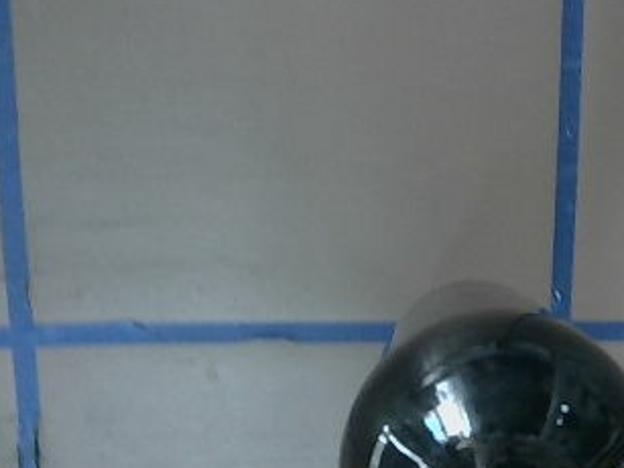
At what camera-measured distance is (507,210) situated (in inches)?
16.42

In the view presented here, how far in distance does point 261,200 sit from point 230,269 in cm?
3.4

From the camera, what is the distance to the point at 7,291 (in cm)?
43.5

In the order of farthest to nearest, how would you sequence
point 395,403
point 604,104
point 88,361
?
point 88,361 > point 604,104 > point 395,403

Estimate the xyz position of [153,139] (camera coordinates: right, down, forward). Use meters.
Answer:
(-0.067, -0.040, 0.423)

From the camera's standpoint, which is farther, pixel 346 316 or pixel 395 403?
pixel 346 316

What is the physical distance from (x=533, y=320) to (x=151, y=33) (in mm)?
263

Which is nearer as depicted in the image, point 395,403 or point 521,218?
point 395,403

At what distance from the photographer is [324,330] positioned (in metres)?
0.429

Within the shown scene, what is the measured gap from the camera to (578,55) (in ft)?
1.334

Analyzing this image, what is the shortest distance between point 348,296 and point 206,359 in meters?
0.070

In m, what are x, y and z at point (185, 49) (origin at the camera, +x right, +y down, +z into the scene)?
(-0.052, -0.078, 0.417)

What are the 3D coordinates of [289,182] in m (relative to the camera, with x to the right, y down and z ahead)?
(-0.009, -0.023, 0.422)

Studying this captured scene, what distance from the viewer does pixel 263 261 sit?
42.7 cm

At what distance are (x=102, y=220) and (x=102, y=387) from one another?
7.5 cm

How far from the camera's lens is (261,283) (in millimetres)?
428

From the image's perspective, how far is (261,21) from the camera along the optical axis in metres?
0.414

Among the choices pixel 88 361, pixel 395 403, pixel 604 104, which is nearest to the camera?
pixel 395 403

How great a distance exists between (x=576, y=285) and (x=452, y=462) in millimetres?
256

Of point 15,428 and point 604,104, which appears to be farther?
point 15,428

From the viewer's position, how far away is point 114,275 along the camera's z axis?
1.415ft

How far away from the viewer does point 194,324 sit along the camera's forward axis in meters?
0.432

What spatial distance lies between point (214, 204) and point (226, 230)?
1.3cm
